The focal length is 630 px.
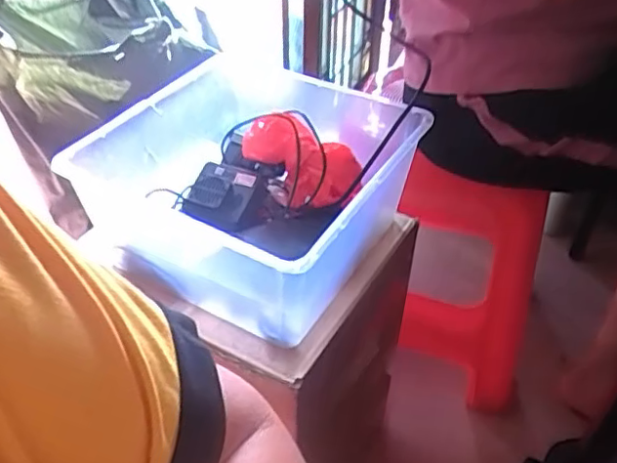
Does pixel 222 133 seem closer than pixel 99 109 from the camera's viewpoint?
Yes

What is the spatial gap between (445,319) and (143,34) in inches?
27.51

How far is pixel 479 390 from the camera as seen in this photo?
3.719ft

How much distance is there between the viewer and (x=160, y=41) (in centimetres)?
101.8

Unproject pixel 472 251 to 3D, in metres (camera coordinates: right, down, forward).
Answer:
(0.444, 0.054, 1.699)

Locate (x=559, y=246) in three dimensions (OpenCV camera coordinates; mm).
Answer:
(602, 36, 1497)

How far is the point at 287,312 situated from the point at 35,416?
0.407 meters

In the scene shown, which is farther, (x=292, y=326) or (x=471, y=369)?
(x=471, y=369)

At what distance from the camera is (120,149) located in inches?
27.48

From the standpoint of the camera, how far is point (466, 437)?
1.179 metres

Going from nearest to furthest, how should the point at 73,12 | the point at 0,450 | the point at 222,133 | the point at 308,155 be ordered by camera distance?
1. the point at 0,450
2. the point at 308,155
3. the point at 222,133
4. the point at 73,12

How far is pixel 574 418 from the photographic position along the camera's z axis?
1.106 metres

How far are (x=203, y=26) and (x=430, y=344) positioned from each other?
694 mm

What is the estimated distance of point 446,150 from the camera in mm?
806

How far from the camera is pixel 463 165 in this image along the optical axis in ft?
2.683

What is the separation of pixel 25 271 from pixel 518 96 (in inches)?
25.34

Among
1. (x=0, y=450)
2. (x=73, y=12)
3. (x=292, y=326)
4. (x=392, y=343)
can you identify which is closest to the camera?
(x=0, y=450)

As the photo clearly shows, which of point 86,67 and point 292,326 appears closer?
point 292,326

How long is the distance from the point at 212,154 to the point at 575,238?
0.951m

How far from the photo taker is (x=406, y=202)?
3.050 ft

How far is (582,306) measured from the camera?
4.875 feet

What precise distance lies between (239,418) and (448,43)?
585 mm

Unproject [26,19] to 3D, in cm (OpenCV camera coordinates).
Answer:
(-51.2, -38.6, 113.7)
